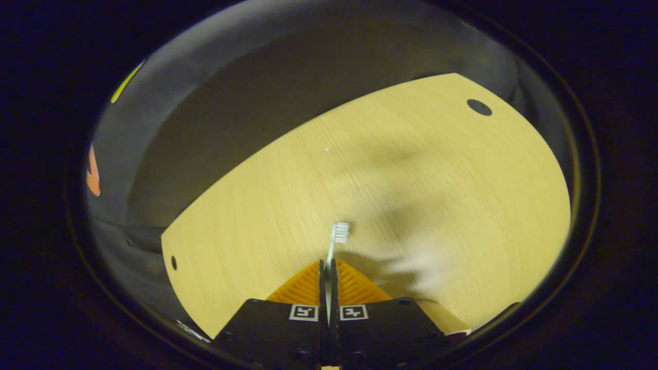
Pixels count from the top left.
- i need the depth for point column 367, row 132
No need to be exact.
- The depth is 8 inches.
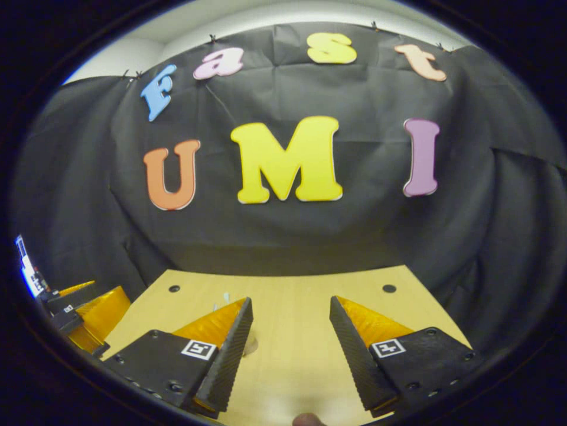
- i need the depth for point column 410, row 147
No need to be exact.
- The depth is 20 inches.
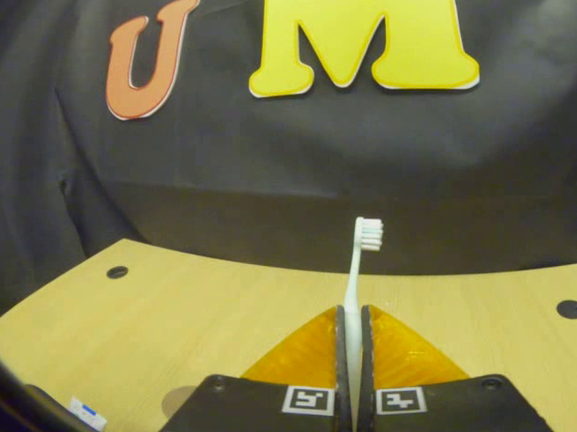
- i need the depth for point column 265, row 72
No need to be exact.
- The depth is 16 inches.
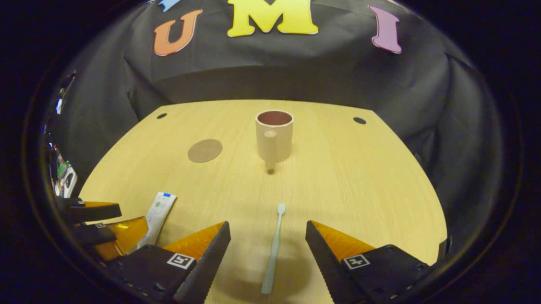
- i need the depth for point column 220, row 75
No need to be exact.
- The depth is 21 inches.
